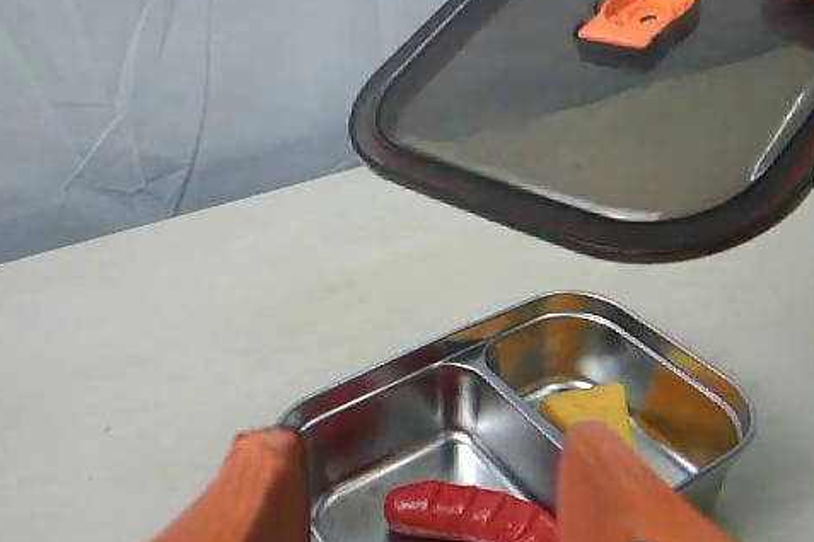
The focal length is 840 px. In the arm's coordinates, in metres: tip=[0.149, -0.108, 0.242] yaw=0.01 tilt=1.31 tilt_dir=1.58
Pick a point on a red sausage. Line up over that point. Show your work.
Red sausage: pixel (436, 508)
Spot straight below the gripper: below the picture
Error right in the picture ≈ 0.006 m
Error up in the picture ≈ 0.193 m
Picture right, in the arm's axes = (cos(yaw), sin(yaw)) = (cos(0.01), sin(0.01)) = (1.000, 0.010)
Picture up, in the arm's axes = (-sin(yaw), cos(yaw)) = (-0.010, 1.000)
Move = error right · picture right + error up · picture up = 0.006 · (1.000, 0.010) + 0.193 · (-0.010, 1.000) = (0.004, 0.193) m
Goal = tip + move = (0.149, -0.108) + (0.004, 0.193) = (0.153, 0.085) m
Length of the move = √(0.004² + 0.193²) = 0.193 m
Already lined up (within 0.02 m)? 0.193 ≥ 0.02, so no
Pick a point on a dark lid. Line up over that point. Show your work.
Dark lid: pixel (628, 94)
Spot straight below the gripper: below the picture
Error right in the picture ≈ 0.046 m
Error up in the picture ≈ 0.106 m
Picture right, in the arm's axes = (cos(yaw), sin(yaw)) = (cos(0.01), sin(0.01)) = (1.000, 0.010)
Picture up, in the arm's axes = (-sin(yaw), cos(yaw)) = (-0.010, 1.000)
Move = error right · picture right + error up · picture up = 0.046 · (1.000, 0.010) + 0.106 · (-0.010, 1.000) = (0.045, 0.106) m
Goal = tip + move = (0.149, -0.108) + (0.045, 0.106) = (0.194, -0.002) m
Length of the move = √(0.045² + 0.106²) = 0.115 m
Already lined up (within 0.02 m)? 0.115 ≥ 0.02, so no
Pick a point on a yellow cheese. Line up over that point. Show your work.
Yellow cheese: pixel (603, 404)
Spot straight below the gripper: below the picture
Error right in the picture ≈ 0.098 m
Error up in the picture ≈ 0.253 m
Picture right, in the arm's axes = (cos(yaw), sin(yaw)) = (cos(0.01), sin(0.01)) = (1.000, 0.010)
Picture up, in the arm's axes = (-sin(yaw), cos(yaw)) = (-0.010, 1.000)
Move = error right · picture right + error up · picture up = 0.098 · (1.000, 0.010) + 0.253 · (-0.010, 1.000) = (0.095, 0.254) m
Goal = tip + move = (0.149, -0.108) + (0.095, 0.254) = (0.244, 0.146) m
Length of the move = √(0.095² + 0.254²) = 0.271 m
Already lined up (within 0.02 m)? 0.271 ≥ 0.02, so no
